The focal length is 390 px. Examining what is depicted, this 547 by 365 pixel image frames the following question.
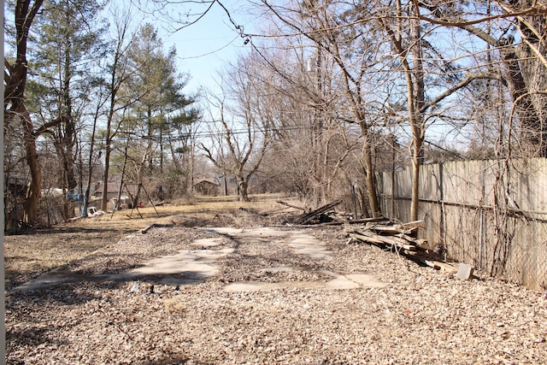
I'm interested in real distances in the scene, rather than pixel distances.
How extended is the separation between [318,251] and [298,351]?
189 inches

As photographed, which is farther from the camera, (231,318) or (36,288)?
(36,288)

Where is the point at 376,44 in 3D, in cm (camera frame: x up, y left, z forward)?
(182, -136, 521)

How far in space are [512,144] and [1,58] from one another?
5.98m

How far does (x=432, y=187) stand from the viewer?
764cm

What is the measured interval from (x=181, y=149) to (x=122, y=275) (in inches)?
1034

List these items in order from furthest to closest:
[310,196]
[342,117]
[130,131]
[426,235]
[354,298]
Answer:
[130,131] > [310,196] > [342,117] > [426,235] > [354,298]

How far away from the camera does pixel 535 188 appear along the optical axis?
493 centimetres

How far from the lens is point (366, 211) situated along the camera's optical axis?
12898 millimetres

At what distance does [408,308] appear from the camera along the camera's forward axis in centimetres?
427

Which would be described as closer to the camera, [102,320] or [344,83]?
[102,320]

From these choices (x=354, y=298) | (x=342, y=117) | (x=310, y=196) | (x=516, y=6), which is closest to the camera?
(x=516, y=6)

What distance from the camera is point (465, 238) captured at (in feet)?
21.1

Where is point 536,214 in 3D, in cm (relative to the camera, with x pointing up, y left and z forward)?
(-41, -328, 491)

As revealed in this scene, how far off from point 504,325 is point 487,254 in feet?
7.70

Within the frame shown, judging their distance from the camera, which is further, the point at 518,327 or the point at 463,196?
the point at 463,196

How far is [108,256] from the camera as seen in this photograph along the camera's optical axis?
25.2ft

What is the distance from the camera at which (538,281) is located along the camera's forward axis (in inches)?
192

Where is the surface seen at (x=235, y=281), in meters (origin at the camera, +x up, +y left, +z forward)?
(-1.41, 0.54, 5.61)

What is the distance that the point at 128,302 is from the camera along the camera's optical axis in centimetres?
464

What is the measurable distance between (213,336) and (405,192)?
7.11m

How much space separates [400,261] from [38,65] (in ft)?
60.8

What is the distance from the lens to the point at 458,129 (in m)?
8.12
